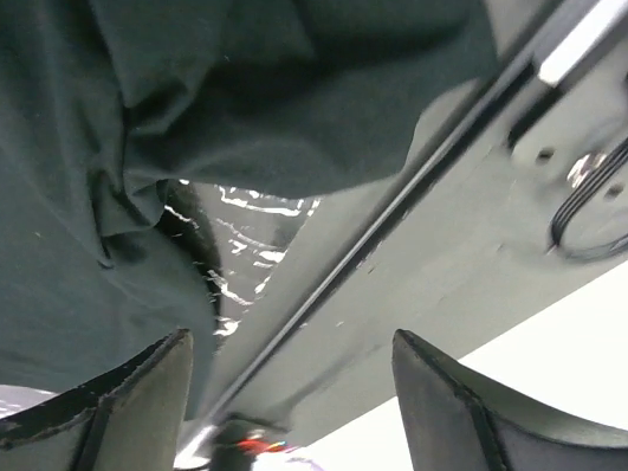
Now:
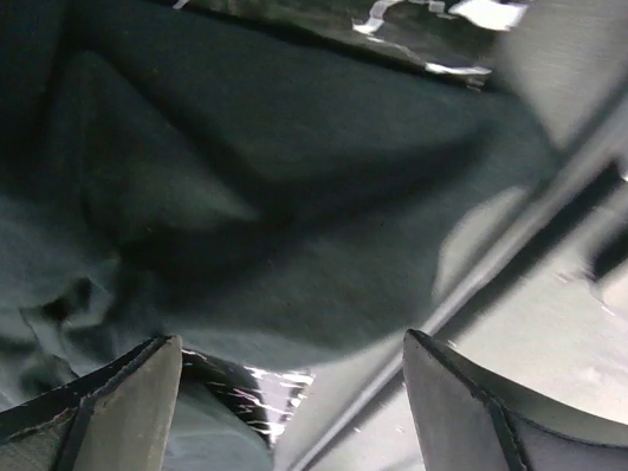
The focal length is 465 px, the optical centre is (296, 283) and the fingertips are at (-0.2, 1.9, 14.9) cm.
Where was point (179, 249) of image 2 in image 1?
[239, 79]
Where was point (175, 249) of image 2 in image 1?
[236, 79]
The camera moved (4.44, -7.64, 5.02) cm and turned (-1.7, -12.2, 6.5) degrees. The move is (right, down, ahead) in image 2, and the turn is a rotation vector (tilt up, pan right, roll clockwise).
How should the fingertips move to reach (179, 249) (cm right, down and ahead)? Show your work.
In image 1: (239, 79)
Lens distortion: small
With the camera's turn undone = (239, 79) rotated by (1.7, 12.2, -6.5) degrees = (314, 66)
Parallax in y = 66 - 249 = -183 px
Pixels from centre = 66 - 283 = -217 px
Depth = (focal length × move down - pixels from centre × move ahead) / parallax = (465 × (-7.64) - (-217) × 5.02) / (-183) = (-3552.6 - (-1089.34)) / (-183) = -2463.26 / (-183) = 13.5 cm
Right of the camera = (x - centre x) × depth / focal length = (179 - 296) × 13.5 / 465 = -3.4 cm
Down from the camera = (y - centre y) × depth / focal length = (249 - 283) × 13.5 / 465 = -1.0 cm
Offset = (right, down, depth) - fingertips = (-3.4, -1.0, 13.5) - (-0.2, 1.9, 14.9) = (-3.2, -2.9, -1.4) cm
Between the fingers? no
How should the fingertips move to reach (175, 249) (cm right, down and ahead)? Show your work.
In image 1: (236, 79)
Lens distortion: small
With the camera's turn undone = (236, 79) rotated by (1.7, 12.2, -6.5) degrees = (311, 67)
Parallax in y = 67 - 249 = -182 px
Pixels from centre = 67 - 283 = -216 px
Depth = (focal length × move down - pixels from centre × move ahead) / parallax = (465 × (-7.64) - (-216) × 5.02) / (-182) = (-3552.6 - (-1084.32)) / (-182) = -2468.28 / (-182) = 13.6 cm
Right of the camera = (x - centre x) × depth / focal length = (175 - 296) × 13.6 / 465 = -3.5 cm
Down from the camera = (y - centre y) × depth / focal length = (249 - 283) × 13.6 / 465 = -1.0 cm
Offset = (right, down, depth) - fingertips = (-3.5, -1.0, 13.6) - (-0.2, 1.9, 14.9) = (-3.3, -2.9, -1.3) cm
Between the fingers? no
